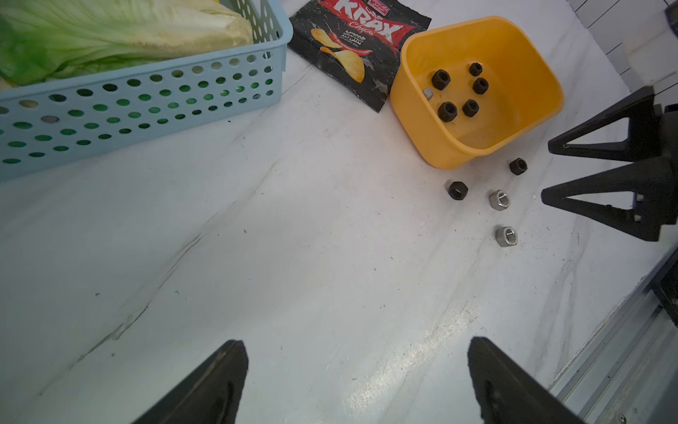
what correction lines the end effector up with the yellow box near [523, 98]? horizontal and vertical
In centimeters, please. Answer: Right: 27.3 cm, up: 7.0 cm
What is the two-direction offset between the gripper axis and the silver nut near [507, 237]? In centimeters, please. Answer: Right: 21.9 cm, down: 8.9 cm
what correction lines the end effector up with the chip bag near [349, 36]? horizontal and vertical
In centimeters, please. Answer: Right: 0.3 cm, up: 14.3 cm
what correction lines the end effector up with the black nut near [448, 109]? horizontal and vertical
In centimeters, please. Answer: Right: 14.5 cm, up: 5.7 cm
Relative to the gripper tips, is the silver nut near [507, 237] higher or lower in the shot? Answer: Higher
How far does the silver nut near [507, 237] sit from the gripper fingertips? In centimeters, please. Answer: 31.9 cm
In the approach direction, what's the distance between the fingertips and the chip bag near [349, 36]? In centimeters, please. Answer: 33.9 cm
